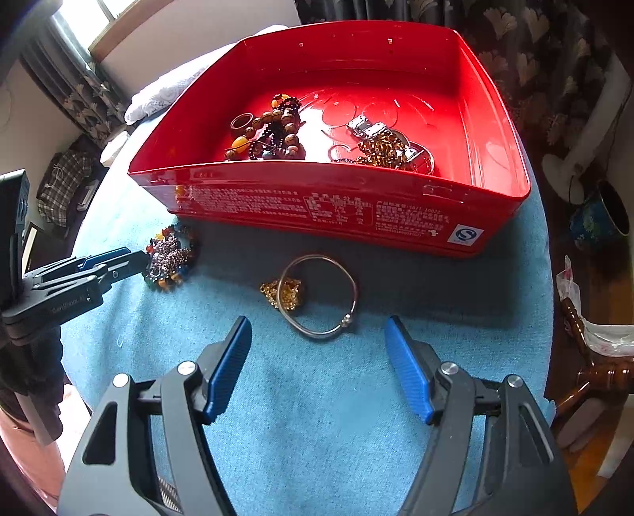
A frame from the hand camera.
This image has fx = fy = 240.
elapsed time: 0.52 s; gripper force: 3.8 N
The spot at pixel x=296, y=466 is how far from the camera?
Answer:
approx. 10.6 cm
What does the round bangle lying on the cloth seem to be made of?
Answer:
Silver-coloured metal
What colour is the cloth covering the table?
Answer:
Light blue
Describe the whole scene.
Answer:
An open container with jewellery inside sits on a cloth-covered table, and a few more pieces, including a plain bangle, lie in front of it. Dark gripper jaws with coloured pads reach in from the bottom edge, and another gripper is visible at the left. Patterned curtains and part of a room can be seen behind the table.
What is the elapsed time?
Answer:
0.52 s
